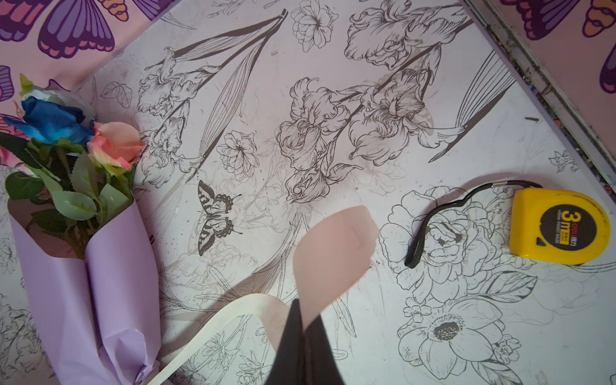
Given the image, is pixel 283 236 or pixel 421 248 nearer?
pixel 421 248

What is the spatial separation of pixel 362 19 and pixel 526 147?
8.40 inches

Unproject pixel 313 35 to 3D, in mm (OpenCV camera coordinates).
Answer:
(14, -176, 268)

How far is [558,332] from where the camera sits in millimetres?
192

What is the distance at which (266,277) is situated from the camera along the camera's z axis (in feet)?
0.855

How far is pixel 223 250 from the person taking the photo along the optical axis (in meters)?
0.276

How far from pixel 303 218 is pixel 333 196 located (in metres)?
0.043

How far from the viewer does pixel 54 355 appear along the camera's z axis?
0.233 m

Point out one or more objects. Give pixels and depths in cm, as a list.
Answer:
- tape measure (557, 226): 17.8 cm

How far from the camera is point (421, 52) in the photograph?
237 millimetres

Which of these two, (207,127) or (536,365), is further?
(207,127)

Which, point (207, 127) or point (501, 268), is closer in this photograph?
point (501, 268)

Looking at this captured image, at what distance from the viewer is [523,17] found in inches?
9.53

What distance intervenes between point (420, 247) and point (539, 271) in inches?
4.10

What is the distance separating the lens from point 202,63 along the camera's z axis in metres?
0.305

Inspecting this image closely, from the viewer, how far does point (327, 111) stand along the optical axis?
258mm

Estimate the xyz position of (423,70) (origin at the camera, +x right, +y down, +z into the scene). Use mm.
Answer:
(132, -119, 235)

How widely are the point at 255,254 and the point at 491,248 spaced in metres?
0.248
